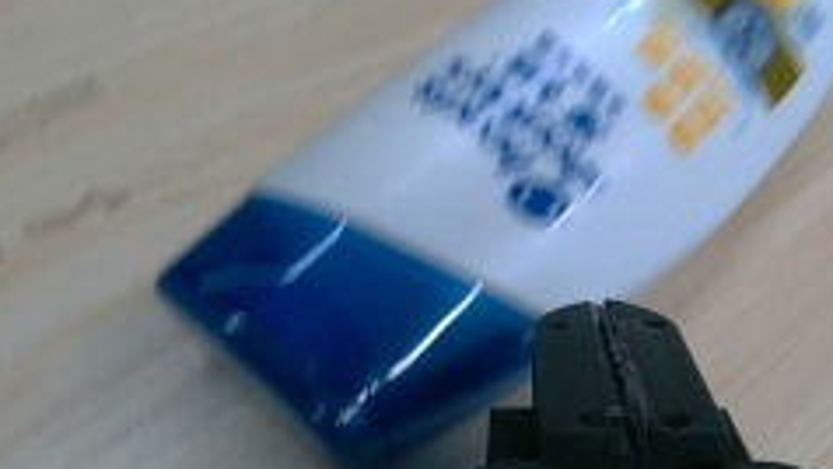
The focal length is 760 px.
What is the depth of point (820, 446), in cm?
14.6
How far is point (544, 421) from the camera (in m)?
0.079
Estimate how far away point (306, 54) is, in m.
0.165
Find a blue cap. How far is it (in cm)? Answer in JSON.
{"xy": [330, 330], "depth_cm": 11.4}
